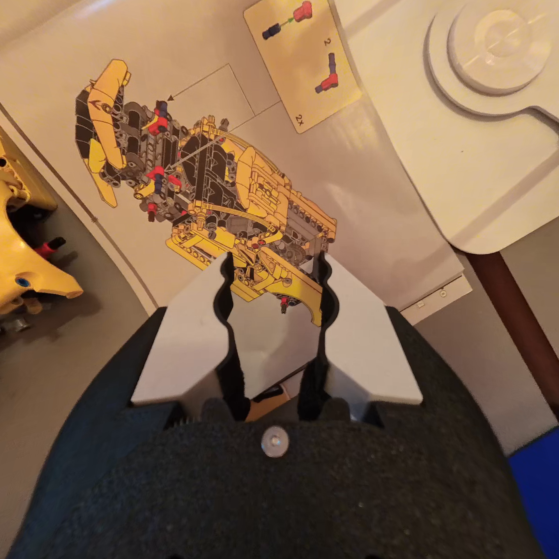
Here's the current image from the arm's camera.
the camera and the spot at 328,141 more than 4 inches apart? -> yes
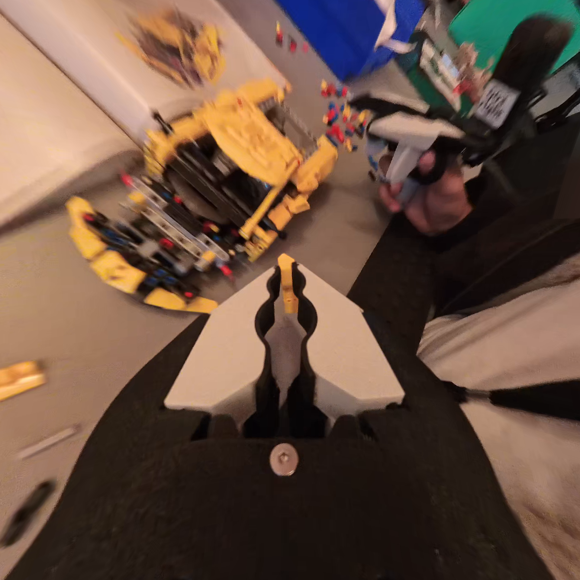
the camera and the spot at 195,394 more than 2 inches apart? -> yes
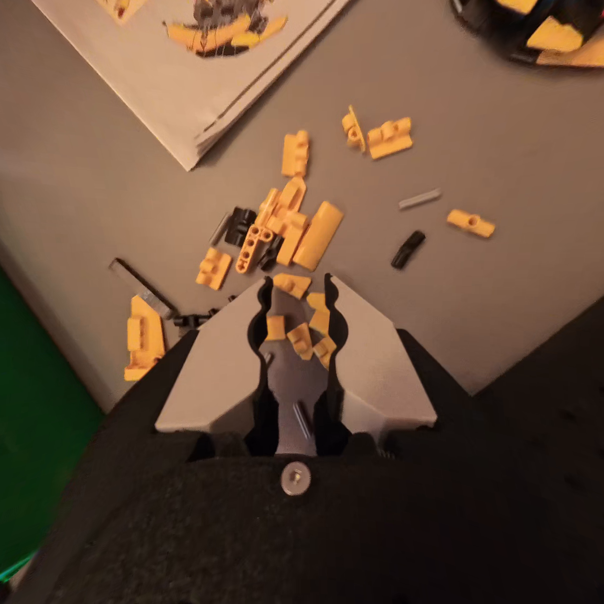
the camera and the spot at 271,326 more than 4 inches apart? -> yes
